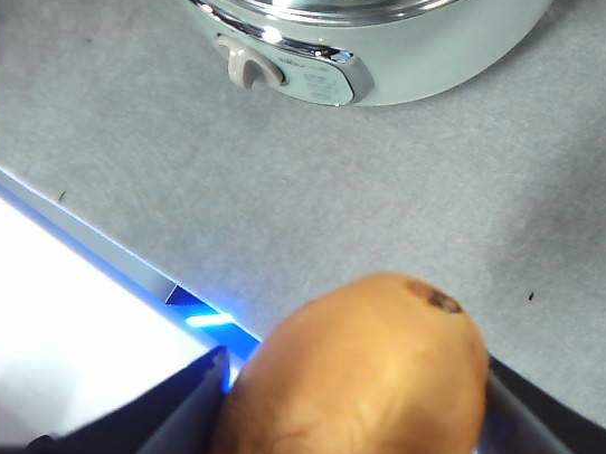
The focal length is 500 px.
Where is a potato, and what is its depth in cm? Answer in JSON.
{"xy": [362, 390], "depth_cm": 9.3}
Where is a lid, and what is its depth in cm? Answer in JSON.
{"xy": [362, 12], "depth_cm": 21.7}
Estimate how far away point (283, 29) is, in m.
0.232
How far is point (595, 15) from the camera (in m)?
0.334
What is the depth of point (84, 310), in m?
0.389
